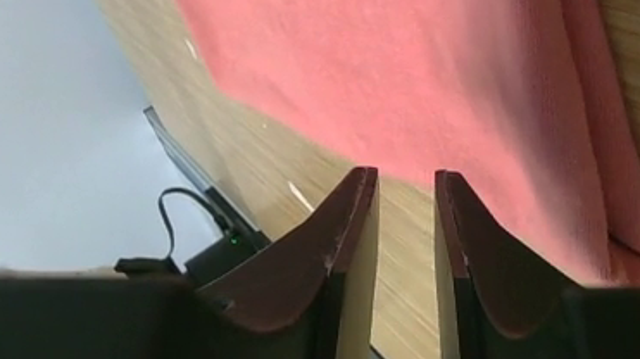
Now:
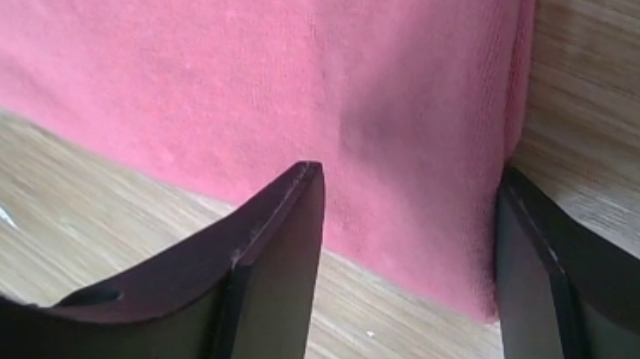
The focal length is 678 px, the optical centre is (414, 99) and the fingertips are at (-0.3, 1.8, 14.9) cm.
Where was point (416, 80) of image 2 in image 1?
[487, 44]
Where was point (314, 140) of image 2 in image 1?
[450, 117]
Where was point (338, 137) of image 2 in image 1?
[465, 112]
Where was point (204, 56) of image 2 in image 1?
[362, 52]
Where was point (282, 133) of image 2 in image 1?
[427, 114]
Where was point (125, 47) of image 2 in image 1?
[315, 54]
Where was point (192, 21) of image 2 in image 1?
[348, 23]
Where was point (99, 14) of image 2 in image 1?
[297, 30]
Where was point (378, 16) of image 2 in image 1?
out of view
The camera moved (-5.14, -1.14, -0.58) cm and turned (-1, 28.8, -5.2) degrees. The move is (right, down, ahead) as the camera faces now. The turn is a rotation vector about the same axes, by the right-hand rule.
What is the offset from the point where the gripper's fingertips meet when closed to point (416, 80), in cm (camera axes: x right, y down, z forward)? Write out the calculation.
In image 1: (487, 44)
Lens distortion: small
With the camera's turn undone = (487, 44) rotated by (1, -28.8, 5.2) degrees = (137, 18)
Parallax in x = 137 - 416 = -279 px
Pixels from centre = 137 - 414 = -277 px
Depth = (focal length * move right - pixels from centre * move ahead) / parallax = (678 * (-5.14) - (-277) * (-0.58)) / (-279) = (-3484.92 - 160.66) / (-279) = -3645.58 / (-279) = 13.1 cm
Right of the camera = (x - centre x) * depth / focal length = (416 - 414) * 13.1 / 678 = 0.0 cm
Down from the camera = (y - centre y) * depth / focal length = (80 - 99) * 13.1 / 678 = -0.4 cm
Offset = (right, down, depth) - fingertips = (0.0, -0.4, 13.1) - (-0.3, 1.8, 14.9) = (0.3, -2.2, -1.8) cm
Is that point where the fingertips would close? no
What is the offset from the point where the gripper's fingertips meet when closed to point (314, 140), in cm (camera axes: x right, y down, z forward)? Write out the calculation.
In image 1: (450, 117)
Lens distortion: small
With the camera's turn undone = (450, 117) rotated by (1, -28.8, 5.2) degrees = (86, 93)
Parallax in x = 86 - 314 = -228 px
Pixels from centre = 86 - 414 = -328 px
Depth = (focal length * move right - pixels from centre * move ahead) / parallax = (678 * (-5.14) - (-328) * (-0.58)) / (-228) = (-3484.92 - 190.24) / (-228) = -3675.16 / (-228) = 16.1 cm
Right of the camera = (x - centre x) * depth / focal length = (314 - 414) * 16.1 / 678 = -2.4 cm
Down from the camera = (y - centre y) * depth / focal length = (140 - 99) * 16.1 / 678 = 1.0 cm
Offset = (right, down, depth) - fingertips = (-2.4, 1.0, 16.1) - (-0.3, 1.8, 14.9) = (-2.1, -0.8, 1.2) cm
Is that point where the fingertips would close? maybe
